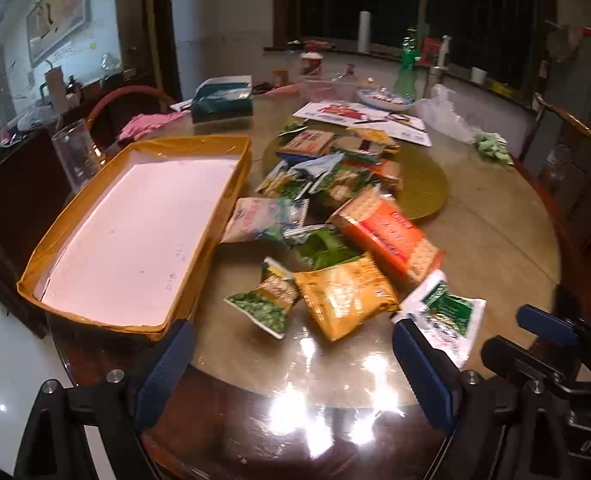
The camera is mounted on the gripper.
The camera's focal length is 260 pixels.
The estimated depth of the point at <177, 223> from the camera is 281 mm.
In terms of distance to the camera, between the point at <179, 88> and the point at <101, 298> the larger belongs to the point at <179, 88>.
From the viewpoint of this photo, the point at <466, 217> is 363 mm away.
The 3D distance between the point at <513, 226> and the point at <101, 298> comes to 608 mm.
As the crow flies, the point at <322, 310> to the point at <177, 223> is 191 mm.
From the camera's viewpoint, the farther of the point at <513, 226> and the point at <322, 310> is the point at <513, 226>.
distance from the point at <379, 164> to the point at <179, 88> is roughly 1807 mm
